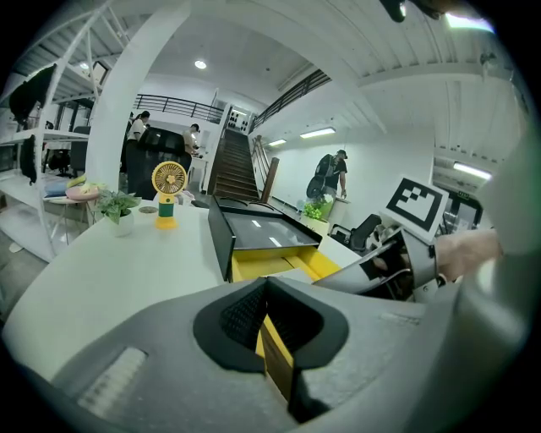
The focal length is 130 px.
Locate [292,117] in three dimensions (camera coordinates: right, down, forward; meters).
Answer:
(0.655, -2.690, 3.014)

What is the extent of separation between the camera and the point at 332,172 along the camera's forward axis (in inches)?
81.18

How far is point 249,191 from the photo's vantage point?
3.476m

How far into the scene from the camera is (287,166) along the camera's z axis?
4.650 meters

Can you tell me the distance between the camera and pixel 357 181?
237.3 centimetres

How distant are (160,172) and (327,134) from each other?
4134 millimetres

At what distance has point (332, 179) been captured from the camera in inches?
82.25

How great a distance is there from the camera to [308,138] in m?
3.779

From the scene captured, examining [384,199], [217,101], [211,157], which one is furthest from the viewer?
[217,101]

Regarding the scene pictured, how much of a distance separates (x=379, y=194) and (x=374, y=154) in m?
0.880

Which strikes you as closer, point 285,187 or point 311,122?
point 311,122

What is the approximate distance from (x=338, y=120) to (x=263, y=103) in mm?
5268

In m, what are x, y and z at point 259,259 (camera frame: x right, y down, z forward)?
(-0.017, 0.088, 0.247)

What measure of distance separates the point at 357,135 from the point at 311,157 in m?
1.513

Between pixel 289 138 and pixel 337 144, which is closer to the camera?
pixel 337 144

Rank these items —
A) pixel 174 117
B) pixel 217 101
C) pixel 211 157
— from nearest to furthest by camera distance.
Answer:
pixel 211 157
pixel 174 117
pixel 217 101

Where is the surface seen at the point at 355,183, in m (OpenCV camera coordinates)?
(1.888, -0.694, 2.422)

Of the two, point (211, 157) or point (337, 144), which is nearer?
point (211, 157)

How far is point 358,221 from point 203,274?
2.868 metres

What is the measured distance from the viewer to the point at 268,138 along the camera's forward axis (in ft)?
16.584

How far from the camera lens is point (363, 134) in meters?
2.216

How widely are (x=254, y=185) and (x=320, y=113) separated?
2593 mm

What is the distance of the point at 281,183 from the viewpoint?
489.9cm
